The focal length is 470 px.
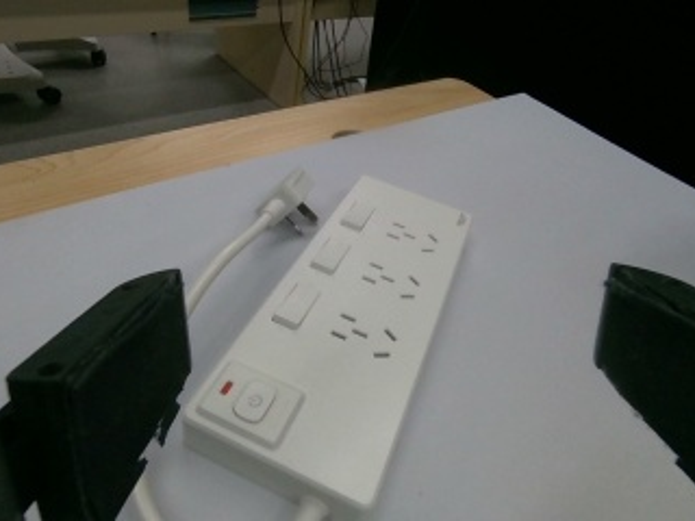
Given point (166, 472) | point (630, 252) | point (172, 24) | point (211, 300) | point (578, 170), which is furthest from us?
point (172, 24)

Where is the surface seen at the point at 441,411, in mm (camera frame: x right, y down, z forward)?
(48, 77, 242)

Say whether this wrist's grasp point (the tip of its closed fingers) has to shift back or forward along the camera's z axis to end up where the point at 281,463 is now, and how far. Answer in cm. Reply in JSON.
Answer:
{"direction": "forward", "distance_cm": 7.0}

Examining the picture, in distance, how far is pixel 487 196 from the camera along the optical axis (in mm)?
398

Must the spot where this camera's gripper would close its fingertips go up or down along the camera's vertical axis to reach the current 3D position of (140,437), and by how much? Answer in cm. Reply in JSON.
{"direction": "down", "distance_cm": 2.1}

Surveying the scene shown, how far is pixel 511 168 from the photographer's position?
0.440 metres

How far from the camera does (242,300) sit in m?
0.272

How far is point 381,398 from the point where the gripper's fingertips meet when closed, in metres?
0.114

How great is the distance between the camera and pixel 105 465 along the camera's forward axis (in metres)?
0.065

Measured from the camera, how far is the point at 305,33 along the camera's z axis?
5.092ft

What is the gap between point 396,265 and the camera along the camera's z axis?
278mm

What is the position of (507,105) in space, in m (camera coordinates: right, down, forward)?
(0.184, -0.179, 0.545)

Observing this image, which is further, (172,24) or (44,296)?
(172,24)

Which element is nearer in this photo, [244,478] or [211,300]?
[244,478]

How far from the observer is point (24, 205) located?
0.327 metres

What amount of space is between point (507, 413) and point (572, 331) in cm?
8.6

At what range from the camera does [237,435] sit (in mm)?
190

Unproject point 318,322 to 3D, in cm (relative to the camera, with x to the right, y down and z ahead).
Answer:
(-1.5, 3.1, 23.7)

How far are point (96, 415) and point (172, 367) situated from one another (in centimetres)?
2.3

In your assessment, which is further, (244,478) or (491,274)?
(491,274)

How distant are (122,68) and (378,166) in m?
1.842

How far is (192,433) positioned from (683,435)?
175mm

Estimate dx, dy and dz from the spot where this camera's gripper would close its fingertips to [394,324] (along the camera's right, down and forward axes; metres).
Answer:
(0.016, 0.026, 0.132)

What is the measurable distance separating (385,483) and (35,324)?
0.625 ft

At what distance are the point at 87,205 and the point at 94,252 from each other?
47 millimetres

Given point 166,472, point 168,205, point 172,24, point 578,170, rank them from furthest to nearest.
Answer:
point 172,24 → point 578,170 → point 168,205 → point 166,472

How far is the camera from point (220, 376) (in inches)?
8.05
